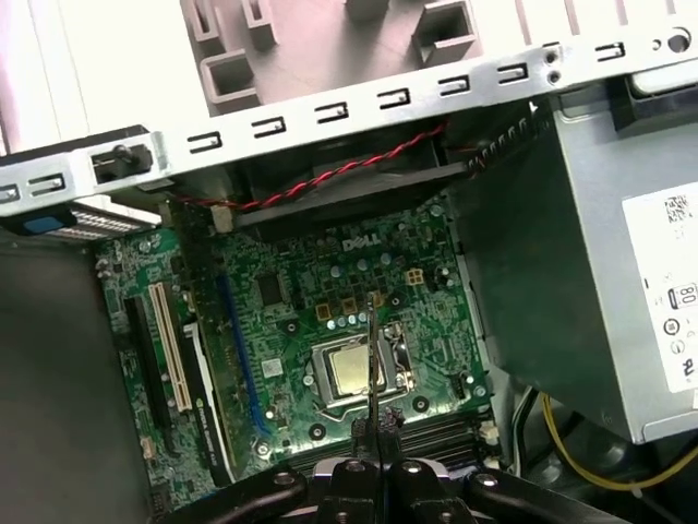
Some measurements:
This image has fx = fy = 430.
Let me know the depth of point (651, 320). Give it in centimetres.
Approximately 16.7 cm

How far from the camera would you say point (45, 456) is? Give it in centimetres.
Approximately 20.4 cm

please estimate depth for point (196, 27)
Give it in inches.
Approximately 11.3 in

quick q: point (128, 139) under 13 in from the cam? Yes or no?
Yes

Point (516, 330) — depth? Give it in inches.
Approximately 10.0 in

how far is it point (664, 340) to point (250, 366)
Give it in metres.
Approximately 0.235 m

